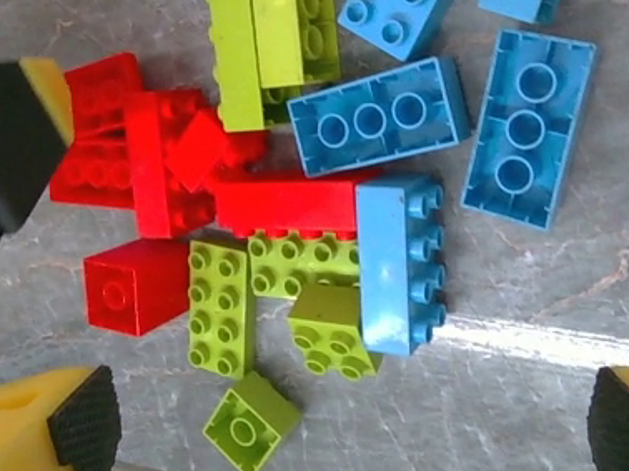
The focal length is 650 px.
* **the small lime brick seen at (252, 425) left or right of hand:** left
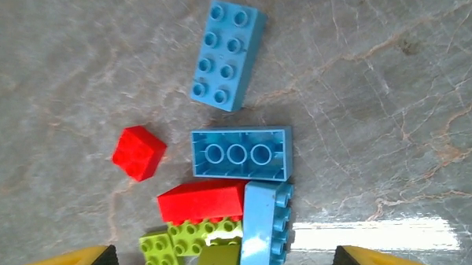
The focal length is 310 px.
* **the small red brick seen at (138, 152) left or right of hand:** left
